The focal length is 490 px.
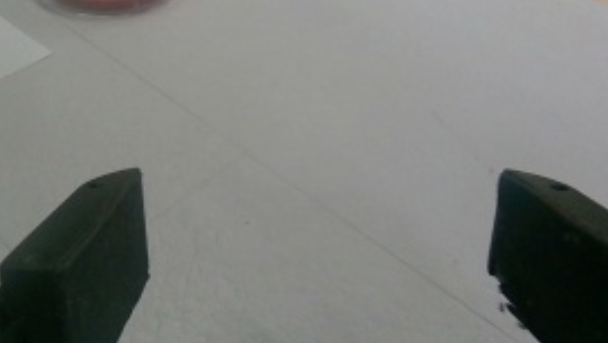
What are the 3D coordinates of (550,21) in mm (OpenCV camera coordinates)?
(159, -97, 324)

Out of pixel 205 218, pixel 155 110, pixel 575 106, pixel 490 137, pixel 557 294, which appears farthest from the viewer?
pixel 575 106

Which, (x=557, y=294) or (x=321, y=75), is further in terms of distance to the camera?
(x=321, y=75)

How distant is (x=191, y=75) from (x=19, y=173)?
90mm

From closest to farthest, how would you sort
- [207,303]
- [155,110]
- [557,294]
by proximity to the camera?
1. [557,294]
2. [207,303]
3. [155,110]

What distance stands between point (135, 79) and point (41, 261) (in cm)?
17.8

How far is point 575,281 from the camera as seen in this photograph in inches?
3.09

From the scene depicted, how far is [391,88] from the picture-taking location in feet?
0.815

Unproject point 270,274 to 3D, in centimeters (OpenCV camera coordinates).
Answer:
(-1.2, 3.5, 16.5)

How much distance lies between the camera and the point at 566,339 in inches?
3.18

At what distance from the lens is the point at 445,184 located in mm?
208

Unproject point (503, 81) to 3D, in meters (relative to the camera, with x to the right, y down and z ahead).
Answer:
(0.107, -0.048, 0.269)

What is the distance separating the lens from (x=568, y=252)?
8.0 centimetres

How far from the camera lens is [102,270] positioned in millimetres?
73

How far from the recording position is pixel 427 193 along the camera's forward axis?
203 millimetres

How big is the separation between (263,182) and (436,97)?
10.8 centimetres

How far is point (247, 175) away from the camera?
194mm

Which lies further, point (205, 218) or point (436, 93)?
point (436, 93)

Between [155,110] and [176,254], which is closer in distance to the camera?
[176,254]

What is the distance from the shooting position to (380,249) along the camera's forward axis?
0.179 m

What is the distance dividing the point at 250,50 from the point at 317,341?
15.9 centimetres

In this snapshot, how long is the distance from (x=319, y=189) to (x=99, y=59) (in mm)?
127

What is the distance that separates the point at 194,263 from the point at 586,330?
0.388 feet
